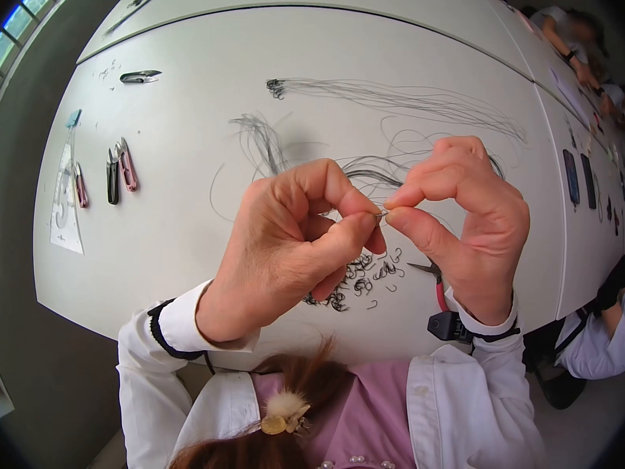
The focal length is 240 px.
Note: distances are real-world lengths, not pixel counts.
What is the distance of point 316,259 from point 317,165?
4.9 centimetres

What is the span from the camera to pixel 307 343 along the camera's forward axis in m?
0.274

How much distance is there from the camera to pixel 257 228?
0.372ft

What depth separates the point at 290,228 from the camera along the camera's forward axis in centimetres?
12.1

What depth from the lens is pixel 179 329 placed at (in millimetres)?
128

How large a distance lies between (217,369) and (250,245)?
25.7cm

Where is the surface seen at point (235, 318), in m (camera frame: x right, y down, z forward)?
(-0.038, 0.042, 0.110)

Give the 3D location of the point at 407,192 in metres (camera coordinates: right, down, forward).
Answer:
(0.047, -0.021, 0.111)

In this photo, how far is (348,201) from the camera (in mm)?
123

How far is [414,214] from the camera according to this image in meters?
0.113

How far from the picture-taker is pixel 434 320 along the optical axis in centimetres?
23.3

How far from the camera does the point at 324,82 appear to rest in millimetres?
285

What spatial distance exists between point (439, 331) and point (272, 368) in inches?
7.89

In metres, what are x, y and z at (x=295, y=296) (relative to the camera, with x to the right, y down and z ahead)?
(-0.008, 0.031, 0.116)

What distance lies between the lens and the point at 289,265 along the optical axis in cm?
11.2
